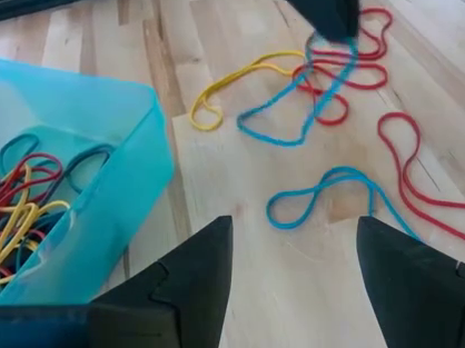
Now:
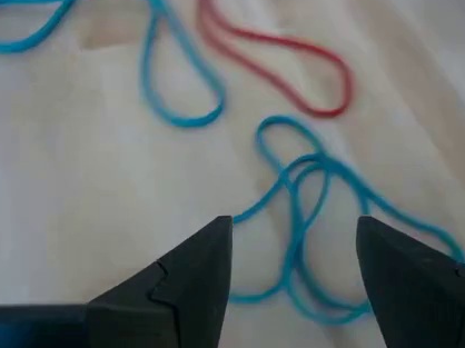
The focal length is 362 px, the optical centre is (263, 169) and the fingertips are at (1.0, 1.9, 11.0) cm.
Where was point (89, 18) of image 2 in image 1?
[330, 201]
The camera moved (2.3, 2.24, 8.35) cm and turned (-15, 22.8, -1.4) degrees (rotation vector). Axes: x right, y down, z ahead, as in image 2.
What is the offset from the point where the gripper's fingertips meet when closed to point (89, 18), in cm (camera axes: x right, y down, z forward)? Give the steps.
Match in image 1: (330, 201)
Lens distortion: small
With the camera's turn undone = (330, 201) rotated by (15, -22.8, 1.4) degrees = (183, 104)
Disparity in x = 183 - 89 = 94 px
Pixels from centre = 183 - 263 = -80 px
Depth = (focal length * move right - pixels from centre * move ahead) / disparity = (362 * 2.3 - (-80) * 8.35) / 94 = (832.6 - (-668)) / 94 = 1500.6 / 94 = 16.0 cm
Right of the camera: about -7.8 cm
Down from the camera: about -6.8 cm
From the fingertips = (right, down, depth) - fingertips = (-7.8, -6.8, 16.0) - (1.0, 1.9, 11.0) = (-8.8, -8.7, 5.0) cm
Would closing now pinch that exact spot? no
